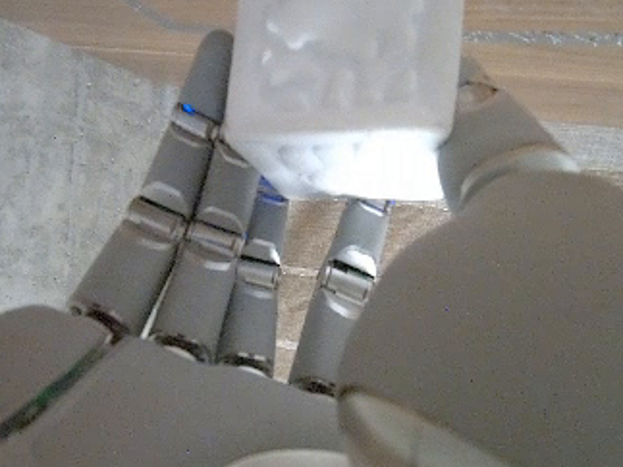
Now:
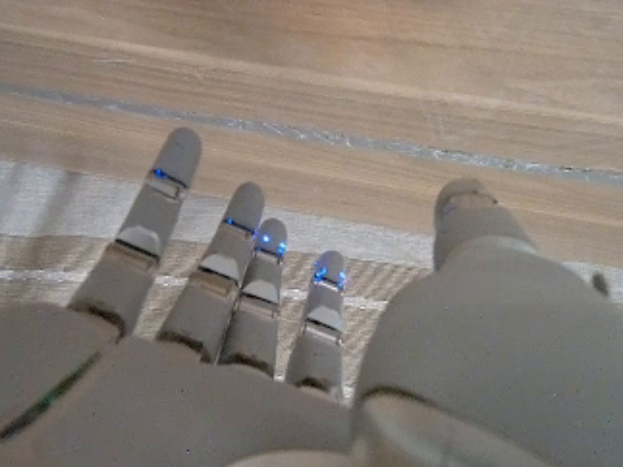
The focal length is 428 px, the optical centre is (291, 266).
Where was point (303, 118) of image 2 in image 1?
[568, 21]
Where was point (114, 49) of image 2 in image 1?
out of view
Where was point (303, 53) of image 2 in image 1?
out of view
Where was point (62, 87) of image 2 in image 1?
hidden
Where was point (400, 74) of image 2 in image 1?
out of view
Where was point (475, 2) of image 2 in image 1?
out of view
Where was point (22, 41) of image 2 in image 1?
out of view
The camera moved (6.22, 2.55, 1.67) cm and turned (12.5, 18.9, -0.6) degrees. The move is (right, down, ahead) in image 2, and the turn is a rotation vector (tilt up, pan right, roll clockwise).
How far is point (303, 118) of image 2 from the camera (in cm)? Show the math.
Match in image 1: (568, 21)
Lens distortion: small, but non-square pixels can throw off triangulation
Estimated depth ≈ 30.1 cm
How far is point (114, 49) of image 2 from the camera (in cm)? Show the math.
Match in image 1: out of view, so can't triangulate
Estimated depth ≈ 25.8 cm
